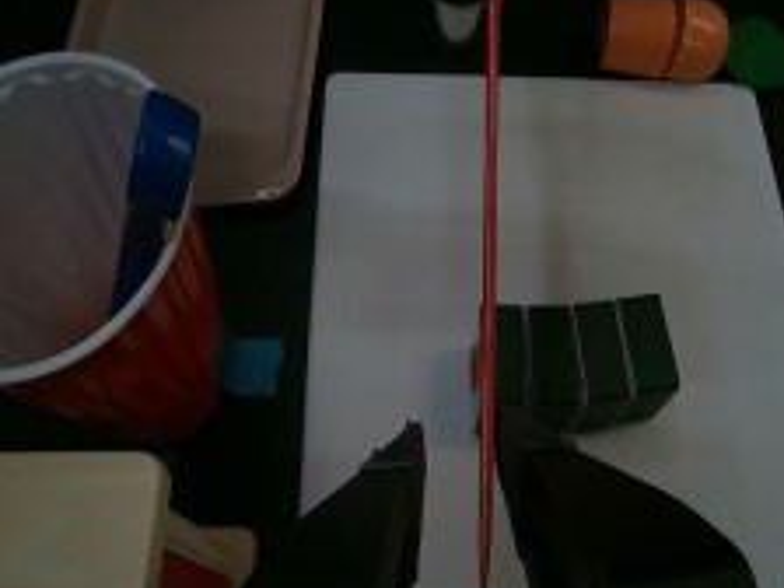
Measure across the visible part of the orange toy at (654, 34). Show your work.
Actual size ≈ 7.7 cm
Opposite edges: (608, 28), (730, 44)
Apparent size = sqrt((730 - 608)^2 + (44 - 28)^2) = 123 px
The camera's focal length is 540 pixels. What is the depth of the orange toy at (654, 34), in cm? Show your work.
Depth = focal length * actual size / apparent size = 540 * 7.7 / 123 = 33.8 cm
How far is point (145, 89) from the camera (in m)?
0.203
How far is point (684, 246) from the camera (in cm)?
31.6
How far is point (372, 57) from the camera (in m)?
0.356
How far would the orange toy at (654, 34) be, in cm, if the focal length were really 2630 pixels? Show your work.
Depth = focal length * actual size / apparent size = 2630 * 7.7 / 123 = 164.6 cm
